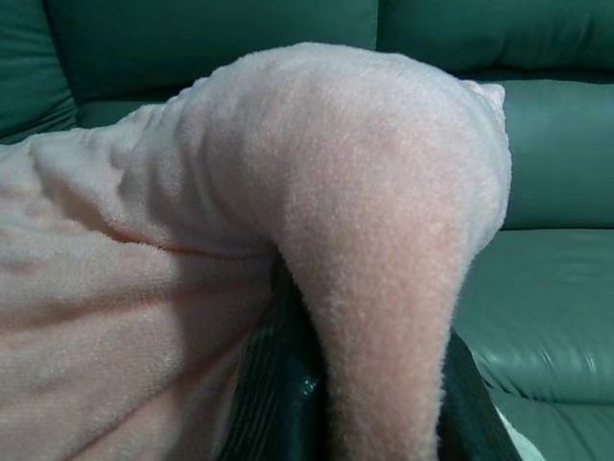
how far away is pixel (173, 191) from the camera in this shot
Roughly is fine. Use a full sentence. The distance between the lens and pixel (173, 191) is 10 cm.
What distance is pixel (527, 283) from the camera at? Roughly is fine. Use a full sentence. Relative to the camera, pixel (527, 283) sits at a depth of 62 cm.
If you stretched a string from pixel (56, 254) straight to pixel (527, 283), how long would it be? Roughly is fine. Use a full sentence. Taking depth into account, pixel (56, 254) and pixel (527, 283) are 66 cm apart.
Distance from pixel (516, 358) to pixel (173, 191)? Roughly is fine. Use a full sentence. The distance from pixel (173, 191) to pixel (516, 358) is 55 cm.
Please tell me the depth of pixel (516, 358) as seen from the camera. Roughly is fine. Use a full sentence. The distance between the lens and pixel (516, 358) is 52 cm.
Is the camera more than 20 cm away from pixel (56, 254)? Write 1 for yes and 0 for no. 0
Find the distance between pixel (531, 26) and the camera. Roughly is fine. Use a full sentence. The distance between the camera and pixel (531, 26) comes out to 64 cm.
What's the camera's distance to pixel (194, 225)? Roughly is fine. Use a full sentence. Judging by eye, pixel (194, 225) is 10 cm from the camera.
